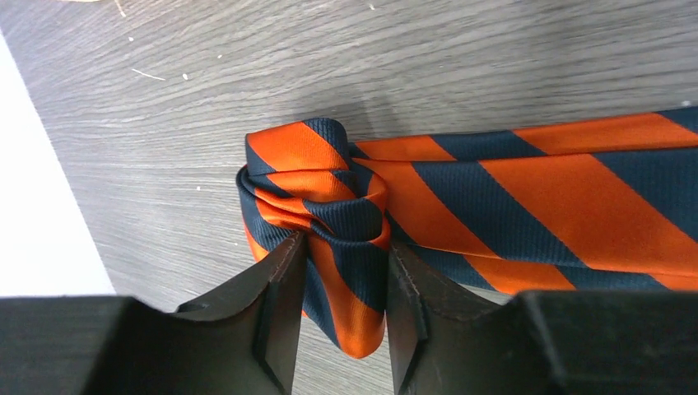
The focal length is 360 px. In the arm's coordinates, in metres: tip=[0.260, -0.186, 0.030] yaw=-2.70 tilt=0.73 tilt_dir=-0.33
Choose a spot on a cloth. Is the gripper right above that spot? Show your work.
Cloth: pixel (548, 207)
Going straight down, the gripper lands at: (342, 242)
Error right in the picture: about 0.070 m
Error up in the picture: about 0.030 m
Picture right, in the arm's axes = (cos(yaw), sin(yaw)) = (cos(-2.70), sin(-2.70)) = (-0.904, -0.427)
Picture up, in the arm's axes = (-sin(yaw), cos(yaw)) = (0.427, -0.904)
Move = error right * picture right + error up * picture up = 0.070 * (-0.904, -0.427) + 0.030 * (0.427, -0.904) = (-0.050, -0.057) m
Goal = tip + move = (0.260, -0.186) + (-0.050, -0.057) = (0.210, -0.243) m
Distance to move = sqrt((-0.050)^2 + (-0.057)^2) = 0.076 m
Lined up (within 0.02 m)? 0.076 >= 0.02, so no
